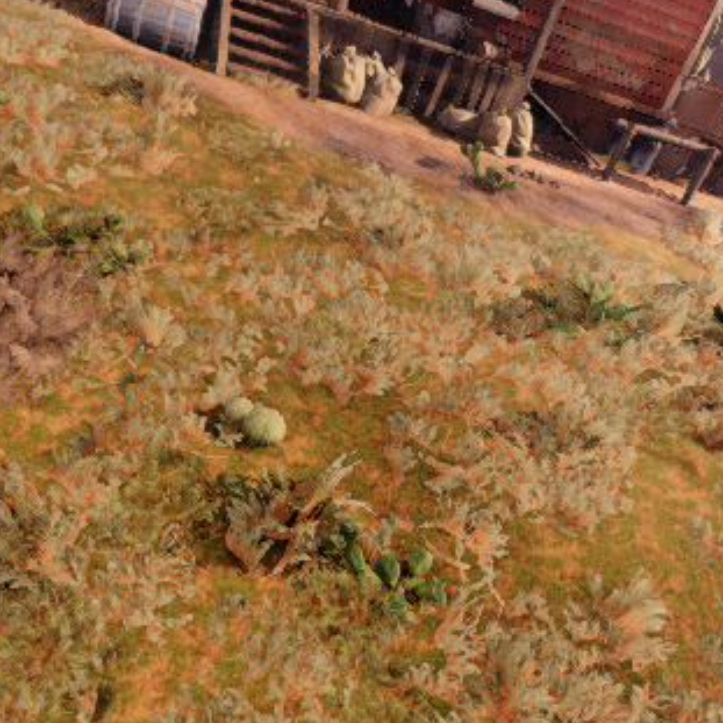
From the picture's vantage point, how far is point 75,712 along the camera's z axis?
2.86m

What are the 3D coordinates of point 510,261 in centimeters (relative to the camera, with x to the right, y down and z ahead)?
(126, -86, 655)

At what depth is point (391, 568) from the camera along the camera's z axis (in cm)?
362

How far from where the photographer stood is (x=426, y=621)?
366cm

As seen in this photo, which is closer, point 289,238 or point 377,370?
point 377,370

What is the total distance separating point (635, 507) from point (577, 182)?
7.20 metres

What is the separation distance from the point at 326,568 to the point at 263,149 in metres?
4.34

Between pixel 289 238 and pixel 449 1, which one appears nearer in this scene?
pixel 289 238

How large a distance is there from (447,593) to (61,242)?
10.8 ft

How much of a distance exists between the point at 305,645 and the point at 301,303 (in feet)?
8.21

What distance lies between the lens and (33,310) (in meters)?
4.02

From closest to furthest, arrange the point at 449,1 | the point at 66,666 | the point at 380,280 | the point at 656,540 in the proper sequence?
the point at 66,666
the point at 656,540
the point at 380,280
the point at 449,1

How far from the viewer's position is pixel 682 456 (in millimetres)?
5184

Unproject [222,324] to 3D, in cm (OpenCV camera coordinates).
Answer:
(-95, -25, 493)

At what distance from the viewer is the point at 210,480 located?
3855 millimetres

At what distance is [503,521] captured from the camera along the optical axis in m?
4.14

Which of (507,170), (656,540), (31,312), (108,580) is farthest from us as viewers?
(507,170)

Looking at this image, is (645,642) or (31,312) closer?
(645,642)

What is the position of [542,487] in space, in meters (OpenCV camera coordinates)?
(1.08, 0.76, 4.56)

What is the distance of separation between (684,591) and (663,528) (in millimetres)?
415

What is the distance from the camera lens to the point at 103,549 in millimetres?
3470

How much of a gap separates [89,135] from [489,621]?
482 cm

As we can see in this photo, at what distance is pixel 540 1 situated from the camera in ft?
42.2
